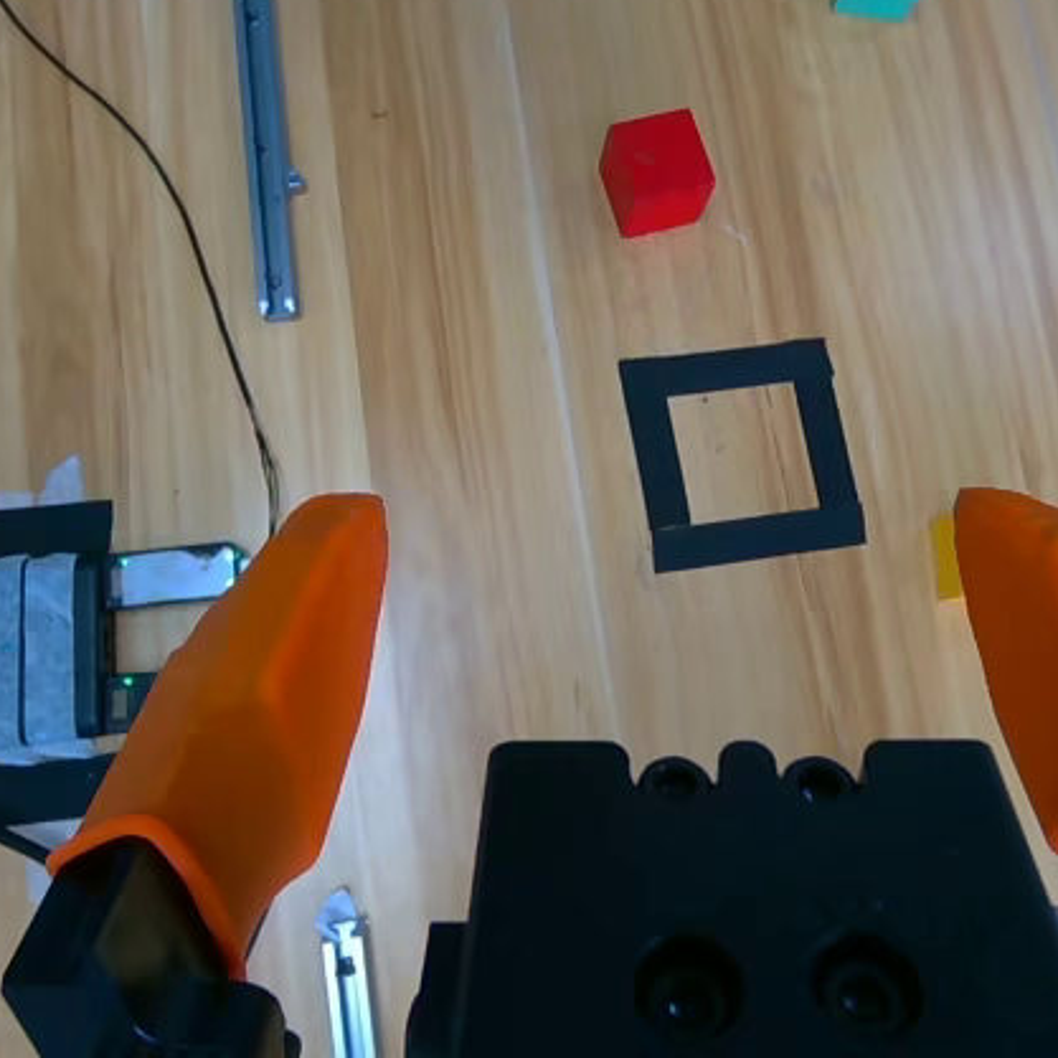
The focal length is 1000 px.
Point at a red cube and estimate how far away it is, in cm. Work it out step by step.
Pixel: (653, 158)
Edge pixels: (644, 119), (671, 227)
Size in the image = sqrt((671 - 644)^2 + (227 - 119)^2) = 111 px
Actual size ≈ 5.1 cm
Distance from the camera = focal length * actual size / size in the image = 1000 * 5.1 / 111 = 45.9 cm
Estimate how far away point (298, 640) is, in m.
0.110
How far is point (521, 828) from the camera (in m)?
0.076
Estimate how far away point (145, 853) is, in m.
0.084
